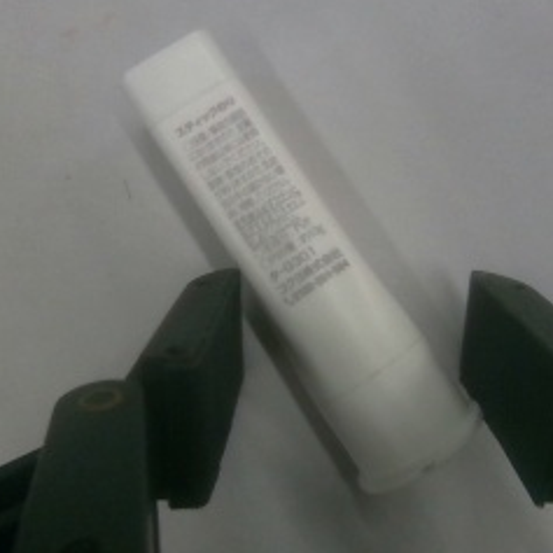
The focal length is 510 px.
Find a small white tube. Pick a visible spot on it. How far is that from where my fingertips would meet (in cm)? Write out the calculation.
Where the fingertips would meet: pixel (347, 303), depth ≈ 11.2 cm
Small white tube: pixel (395, 407), depth ≈ 8.5 cm
Forward = object depth − fingertip depth = 8.5 − 11.2 = -2.7 cm
Right of the fingertips ≈ 0.6 cm
Down from the fingertips ≈ 1.6 cm
Straight-line distance = √(forward² + right² + down²) = √((-2.7)² + 0.6² + 1.6²) = 3.2 cm
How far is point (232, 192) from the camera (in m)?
0.091
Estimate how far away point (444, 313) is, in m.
0.112
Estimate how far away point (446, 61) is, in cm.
11.6
